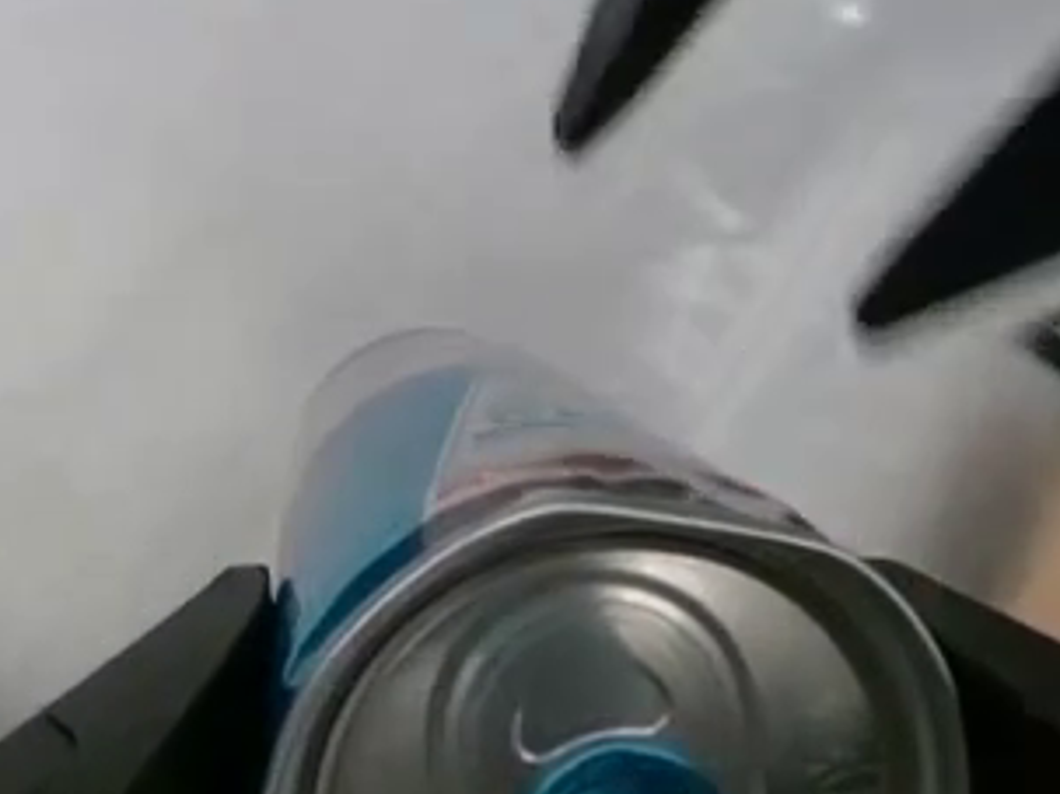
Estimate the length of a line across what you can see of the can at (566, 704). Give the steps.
Actual size ≈ 4.7 cm
Edge pixels: (288, 704), (953, 704)
Size in the image = 953 − 288 = 665 px
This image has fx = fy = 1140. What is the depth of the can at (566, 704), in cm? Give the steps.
Depth = focal length × actual size / size in the image = 1140 × 4.7 / 665 = 8.1 cm
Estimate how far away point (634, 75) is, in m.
0.179
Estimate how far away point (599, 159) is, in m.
0.351
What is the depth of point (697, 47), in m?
0.369
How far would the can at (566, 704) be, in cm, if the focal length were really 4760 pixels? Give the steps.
Depth = focal length × actual size / size in the image = 4760 × 4.7 / 665 = 33.6 cm
